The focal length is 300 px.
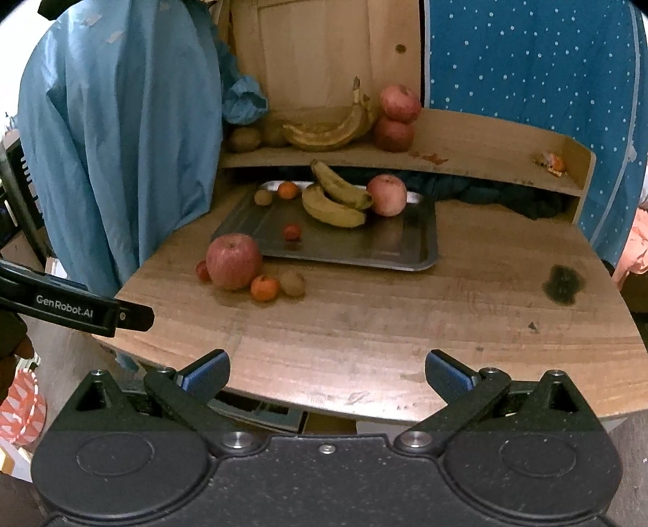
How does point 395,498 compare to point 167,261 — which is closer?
point 395,498

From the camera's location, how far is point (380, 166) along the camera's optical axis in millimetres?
442

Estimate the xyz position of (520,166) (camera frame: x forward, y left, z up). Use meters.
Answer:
(0.422, -0.334, 0.196)

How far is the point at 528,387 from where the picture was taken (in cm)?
7.5

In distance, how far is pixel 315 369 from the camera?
256mm

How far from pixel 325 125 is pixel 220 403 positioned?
18.67 inches

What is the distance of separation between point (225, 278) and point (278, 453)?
27.6cm

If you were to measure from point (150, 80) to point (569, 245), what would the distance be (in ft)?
2.226

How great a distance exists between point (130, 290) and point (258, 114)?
0.368 metres

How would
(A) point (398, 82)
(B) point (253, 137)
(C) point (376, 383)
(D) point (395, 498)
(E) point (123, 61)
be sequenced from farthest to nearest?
(B) point (253, 137), (A) point (398, 82), (E) point (123, 61), (C) point (376, 383), (D) point (395, 498)

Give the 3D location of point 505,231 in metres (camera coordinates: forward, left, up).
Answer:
(0.392, -0.264, 0.071)

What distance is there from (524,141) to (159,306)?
2.106ft

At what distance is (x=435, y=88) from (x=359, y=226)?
0.299 metres

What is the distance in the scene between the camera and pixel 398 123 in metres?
0.427

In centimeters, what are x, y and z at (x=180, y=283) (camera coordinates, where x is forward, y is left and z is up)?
(35.2, 18.7, -0.6)

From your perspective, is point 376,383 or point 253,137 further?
point 253,137

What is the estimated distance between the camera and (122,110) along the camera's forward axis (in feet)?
0.989

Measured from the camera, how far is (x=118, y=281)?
16.50 inches

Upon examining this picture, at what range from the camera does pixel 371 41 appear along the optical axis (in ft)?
1.300

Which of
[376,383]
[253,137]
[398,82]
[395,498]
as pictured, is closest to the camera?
[395,498]

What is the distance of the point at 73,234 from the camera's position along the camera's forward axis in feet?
1.089

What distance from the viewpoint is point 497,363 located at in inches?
9.47
